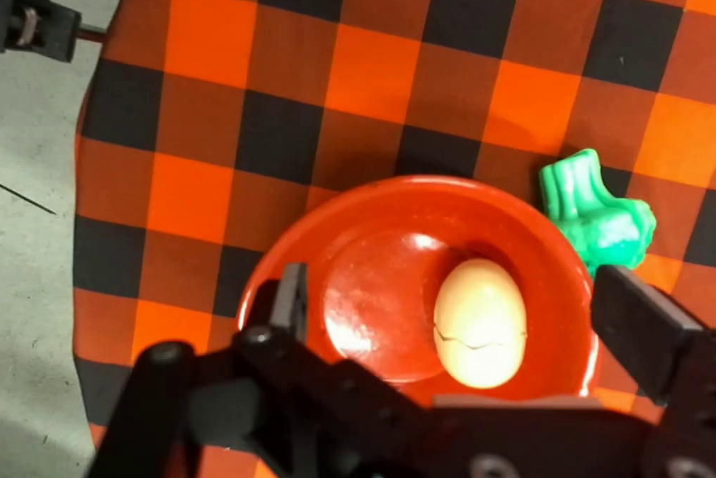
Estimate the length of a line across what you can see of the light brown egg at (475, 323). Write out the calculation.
Actual span ~ 4.3 cm
Endpoints: (433, 323), (525, 323)
Span in the image = 525 - 433 = 92 px
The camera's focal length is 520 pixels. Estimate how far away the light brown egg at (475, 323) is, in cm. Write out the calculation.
Depth = focal length * actual span / span in the image = 520 * 4.3 / 92 = 24.3 cm
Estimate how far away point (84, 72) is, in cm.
95.0
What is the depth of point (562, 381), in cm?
24.5
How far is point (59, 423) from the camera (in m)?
1.12
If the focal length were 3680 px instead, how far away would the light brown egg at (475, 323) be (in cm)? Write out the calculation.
Depth = focal length * actual span / span in the image = 3680 * 4.3 / 92 = 172.0 cm
